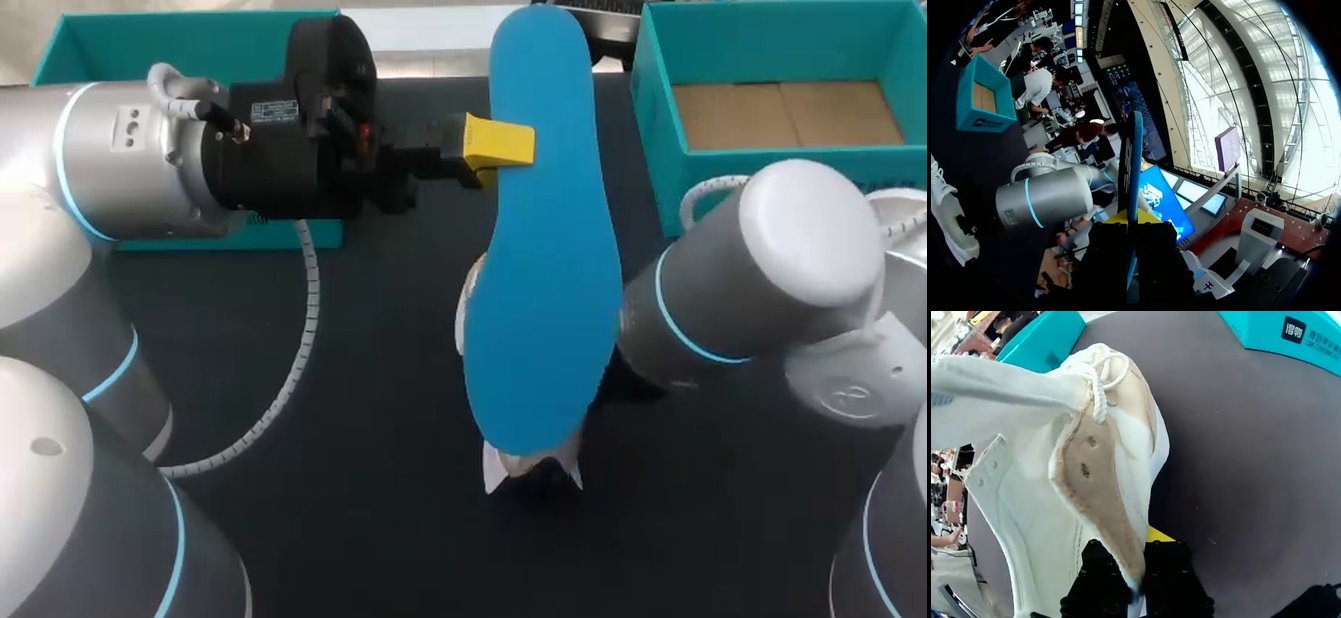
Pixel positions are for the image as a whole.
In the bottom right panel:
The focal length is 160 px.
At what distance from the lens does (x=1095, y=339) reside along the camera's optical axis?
0.330 metres

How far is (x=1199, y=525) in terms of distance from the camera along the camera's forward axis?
0.160m

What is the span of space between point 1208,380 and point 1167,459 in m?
0.137

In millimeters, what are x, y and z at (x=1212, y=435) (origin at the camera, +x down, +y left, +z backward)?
(-35, -92, -180)

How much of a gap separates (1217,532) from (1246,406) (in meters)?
0.165

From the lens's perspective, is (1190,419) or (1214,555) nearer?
(1214,555)

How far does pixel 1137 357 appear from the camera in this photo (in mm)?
256

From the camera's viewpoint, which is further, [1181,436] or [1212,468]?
[1181,436]

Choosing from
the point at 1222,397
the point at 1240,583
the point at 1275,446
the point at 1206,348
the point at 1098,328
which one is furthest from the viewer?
the point at 1098,328

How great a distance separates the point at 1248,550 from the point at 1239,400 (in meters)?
0.190

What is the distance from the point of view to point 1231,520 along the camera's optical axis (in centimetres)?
15.0

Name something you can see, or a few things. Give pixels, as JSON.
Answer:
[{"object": "shoe", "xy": [1056, 475]}, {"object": "laces", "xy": [1107, 375]}, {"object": "tongue", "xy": [987, 389]}]

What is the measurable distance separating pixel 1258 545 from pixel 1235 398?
18.9 cm

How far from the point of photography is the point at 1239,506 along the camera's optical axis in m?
0.150

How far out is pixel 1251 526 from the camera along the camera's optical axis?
0.139 m

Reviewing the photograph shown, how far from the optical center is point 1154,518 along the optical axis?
179 mm

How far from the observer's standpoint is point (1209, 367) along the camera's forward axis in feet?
0.669

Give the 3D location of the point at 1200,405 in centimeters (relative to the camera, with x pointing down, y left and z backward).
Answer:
(-7.9, -8.5, -19.5)
